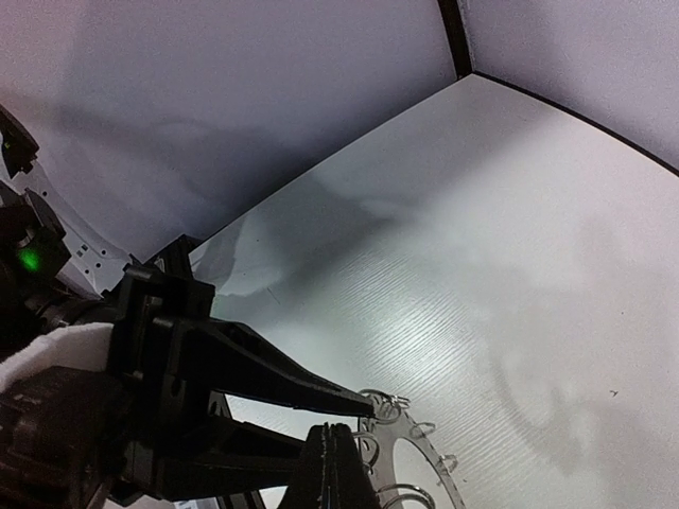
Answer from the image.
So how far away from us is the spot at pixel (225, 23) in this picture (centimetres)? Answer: 50.1 centimetres or so.
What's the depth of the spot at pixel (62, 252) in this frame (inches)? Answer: Somewhere near 7.3 inches.
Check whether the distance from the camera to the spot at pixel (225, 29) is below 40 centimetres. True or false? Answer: False.
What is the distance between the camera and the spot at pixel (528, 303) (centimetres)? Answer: Somewhere near 36.1 centimetres.
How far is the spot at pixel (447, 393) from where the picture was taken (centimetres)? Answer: The depth is 34.2 centimetres.
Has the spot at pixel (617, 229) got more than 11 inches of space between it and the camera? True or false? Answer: True.
